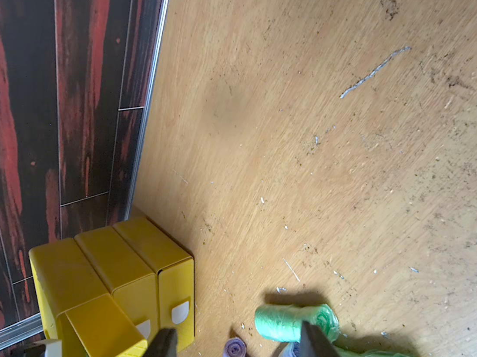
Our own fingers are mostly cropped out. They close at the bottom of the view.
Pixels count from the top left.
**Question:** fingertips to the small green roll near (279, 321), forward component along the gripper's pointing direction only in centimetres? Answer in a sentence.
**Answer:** In the gripper's forward direction, the gap from the tips to the small green roll near (279, 321) measures 17.9 centimeters.

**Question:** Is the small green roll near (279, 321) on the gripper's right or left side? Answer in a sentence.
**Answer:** In the photo, the small green roll near (279, 321) is found to the right of the gripper.

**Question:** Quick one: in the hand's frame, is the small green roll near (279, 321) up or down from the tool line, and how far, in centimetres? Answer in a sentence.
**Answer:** The up/down offset of the small green roll near (279, 321) from the tool axis, in the gripper frame, is 21.2 centimeters down.

